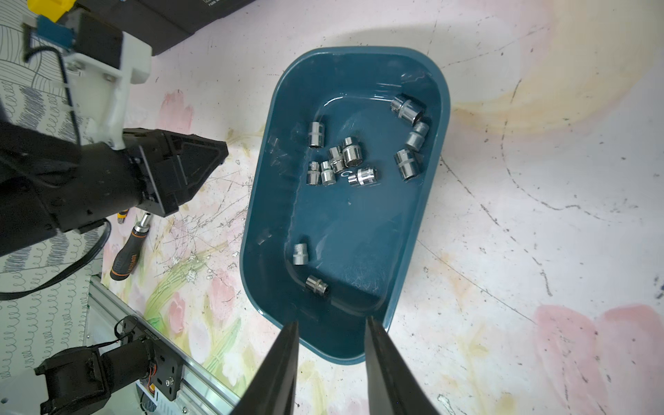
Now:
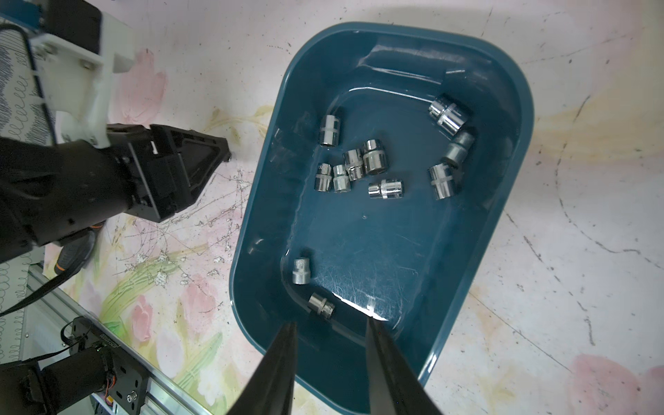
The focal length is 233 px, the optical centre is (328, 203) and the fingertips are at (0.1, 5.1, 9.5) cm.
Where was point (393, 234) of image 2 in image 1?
[372, 214]
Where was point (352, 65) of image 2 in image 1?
[329, 80]
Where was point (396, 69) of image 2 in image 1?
[364, 79]
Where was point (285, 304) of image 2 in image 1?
[288, 284]
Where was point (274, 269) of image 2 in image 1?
[279, 257]
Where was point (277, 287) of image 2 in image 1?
[281, 270]
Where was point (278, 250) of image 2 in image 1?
[281, 239]
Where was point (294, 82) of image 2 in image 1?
[282, 98]
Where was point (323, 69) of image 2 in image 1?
[305, 86]
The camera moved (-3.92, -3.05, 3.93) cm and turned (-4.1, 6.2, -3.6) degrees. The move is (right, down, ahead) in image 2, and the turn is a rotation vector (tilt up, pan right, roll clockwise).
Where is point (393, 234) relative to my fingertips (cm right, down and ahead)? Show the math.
Match in image 1: (372, 214)
Lens distortion: small
Without the rotation = (372, 214) rotated by (4.1, -6.2, 3.6) degrees = (346, 199)
Disparity in x = 346 - 393 = -47 px
Pixels from centre = 346 - 328 = 18 px
Depth = (focal length · move right - pixels from centre · move ahead) / disparity = (233 · (-3.92) - 18 · 3.93) / (-47) = (-913.36 - 70.74) / (-47) = -984.1 / (-47) = 20.9 cm
Right of the camera ≈ 5.9 cm
Down from the camera ≈ 2.6 cm
Offset = (right, down, depth) - fingertips = (5.9, 2.6, 20.9) - (0.1, 5.1, 9.5) = (5.8, -2.5, 11.4) cm
Is that point where the fingertips would close? no
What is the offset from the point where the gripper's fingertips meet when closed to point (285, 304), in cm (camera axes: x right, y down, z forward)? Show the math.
Match in image 1: (288, 284)
Lens distortion: small
Without the rotation = (288, 284) rotated by (4.1, -6.2, 3.6) degrees = (258, 264)
Disparity in y = 264 - 304 = -40 px
Pixels from centre = 264 - 203 = 61 px
Depth = (focal length · move down - pixels from centre · move ahead) / disparity = (233 · (-3.05) - 61 · 3.93) / (-40) = (-710.65 - 239.73) / (-40) = -950.38 / (-40) = 23.8 cm
Right of the camera ≈ -4.4 cm
Down from the camera ≈ 9.6 cm
Offset = (right, down, depth) - fingertips = (-4.4, 9.6, 23.8) - (0.1, 5.1, 9.5) = (-4.5, 4.5, 14.3) cm
Is that point where the fingertips would close? no
